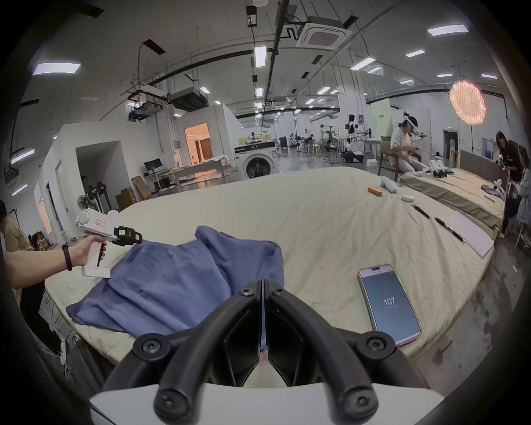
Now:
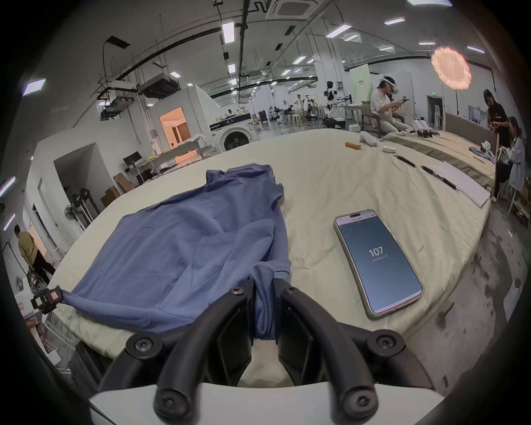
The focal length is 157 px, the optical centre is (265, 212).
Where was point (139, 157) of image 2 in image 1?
[160, 164]
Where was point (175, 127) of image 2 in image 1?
[198, 141]
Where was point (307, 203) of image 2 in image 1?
[335, 253]
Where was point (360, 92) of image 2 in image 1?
[380, 127]
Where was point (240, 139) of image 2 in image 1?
[262, 164]
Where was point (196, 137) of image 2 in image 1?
[219, 158]
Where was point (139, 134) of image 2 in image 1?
[163, 141]
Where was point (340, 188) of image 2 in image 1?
[363, 240]
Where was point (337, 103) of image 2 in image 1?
[357, 137]
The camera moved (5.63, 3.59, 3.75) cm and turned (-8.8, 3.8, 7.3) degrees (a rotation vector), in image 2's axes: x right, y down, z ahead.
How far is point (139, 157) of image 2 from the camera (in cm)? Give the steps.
In image 1: (160, 164)
Lens distortion: too large to triangulate
Depth by eye ≈ 460.1 cm
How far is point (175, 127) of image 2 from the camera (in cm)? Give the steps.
In image 1: (198, 141)
Lens distortion: too large to triangulate
Depth by eye ≈ 567.4 cm
